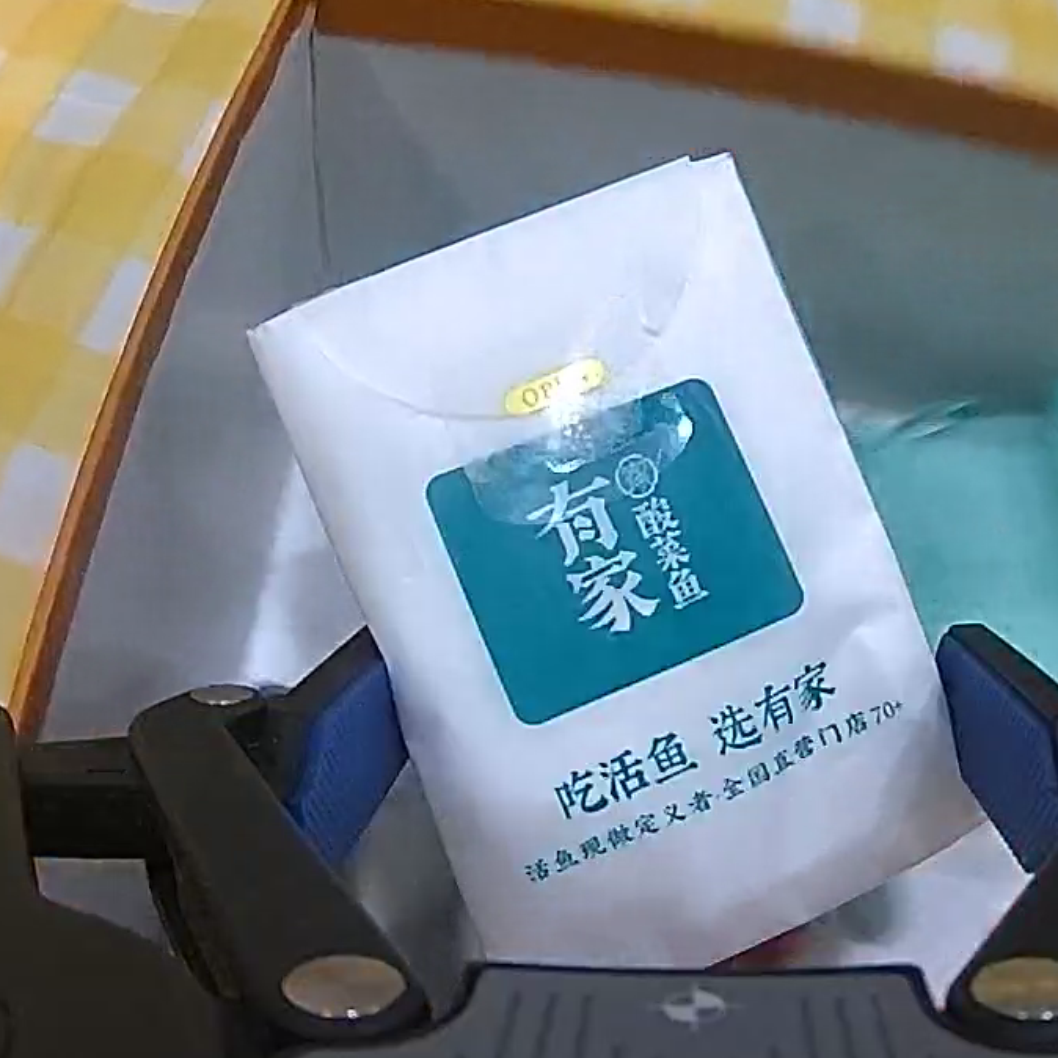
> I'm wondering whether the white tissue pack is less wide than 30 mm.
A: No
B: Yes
A
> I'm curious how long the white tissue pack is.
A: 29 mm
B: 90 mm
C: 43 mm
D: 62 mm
B
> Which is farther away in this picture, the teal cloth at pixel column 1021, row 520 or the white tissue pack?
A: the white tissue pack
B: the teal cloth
B
